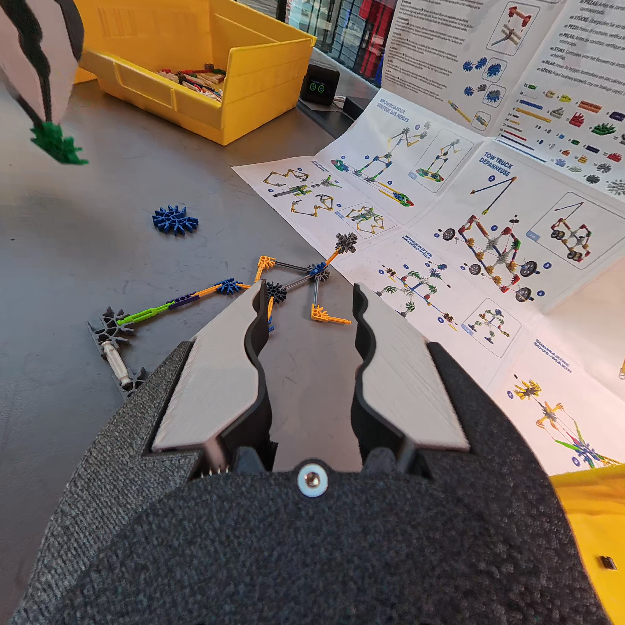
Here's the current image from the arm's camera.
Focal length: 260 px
> distance from the surface at (25, 97) to the surface at (389, 567)?
Options: 28.7 cm | 57.8 cm
28.7 cm
> Can you tell how far the surface at (127, 394) is from the camera?
Options: 15.0 cm | 9.4 cm
15.0 cm
> Find the depth of the surface at (619, 321).
Options: 26.4 cm | 57.1 cm
26.4 cm
> Seen from the camera, which is farther off, the surface at (53, 221) or the surface at (25, 97)?
Options: the surface at (25, 97) | the surface at (53, 221)
the surface at (53, 221)
